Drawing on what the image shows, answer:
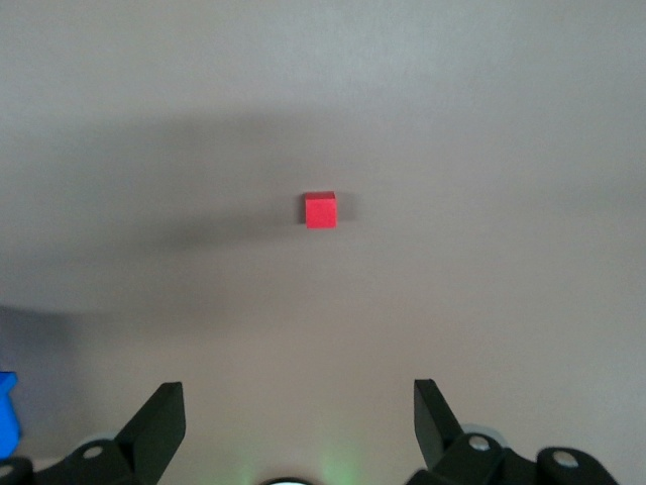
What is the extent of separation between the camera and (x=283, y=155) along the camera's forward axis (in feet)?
1.491

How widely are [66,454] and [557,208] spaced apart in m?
0.815

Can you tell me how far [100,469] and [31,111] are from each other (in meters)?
0.468

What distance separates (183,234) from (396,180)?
27.1 cm

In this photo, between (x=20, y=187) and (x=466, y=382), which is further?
(x=466, y=382)

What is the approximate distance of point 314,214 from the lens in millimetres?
449

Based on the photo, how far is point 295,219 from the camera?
0.486 m

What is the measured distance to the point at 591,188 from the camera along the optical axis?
1.590 feet

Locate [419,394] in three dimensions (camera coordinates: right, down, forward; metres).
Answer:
(0.034, 0.054, 0.140)

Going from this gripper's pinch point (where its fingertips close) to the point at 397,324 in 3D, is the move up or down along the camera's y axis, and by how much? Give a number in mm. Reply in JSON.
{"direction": "down", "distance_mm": 54}

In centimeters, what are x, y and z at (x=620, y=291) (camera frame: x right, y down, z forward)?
(41.5, 6.7, 54.4)

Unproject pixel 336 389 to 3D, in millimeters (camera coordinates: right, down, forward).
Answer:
(17, 220, 591)

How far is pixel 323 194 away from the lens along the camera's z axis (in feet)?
1.528

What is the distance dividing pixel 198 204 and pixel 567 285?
1.658ft

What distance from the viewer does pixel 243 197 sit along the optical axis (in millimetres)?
472

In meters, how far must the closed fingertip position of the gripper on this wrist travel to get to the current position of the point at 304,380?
0.443

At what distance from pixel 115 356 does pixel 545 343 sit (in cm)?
62.6

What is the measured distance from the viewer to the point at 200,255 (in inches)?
19.61

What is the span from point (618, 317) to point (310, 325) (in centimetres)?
44.7

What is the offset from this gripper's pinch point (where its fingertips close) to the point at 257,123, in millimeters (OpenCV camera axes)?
(-65, -195, 276)

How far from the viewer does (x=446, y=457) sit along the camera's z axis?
3.97 inches

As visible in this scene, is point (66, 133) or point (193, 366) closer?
point (66, 133)

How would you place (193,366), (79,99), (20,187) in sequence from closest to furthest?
(79,99)
(20,187)
(193,366)

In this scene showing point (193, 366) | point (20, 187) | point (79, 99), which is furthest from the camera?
point (193, 366)

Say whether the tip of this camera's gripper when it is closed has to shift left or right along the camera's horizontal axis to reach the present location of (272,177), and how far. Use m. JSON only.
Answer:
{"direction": "left", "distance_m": 0.053}

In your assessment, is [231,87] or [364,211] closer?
[231,87]

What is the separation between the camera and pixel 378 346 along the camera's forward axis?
56.3 centimetres
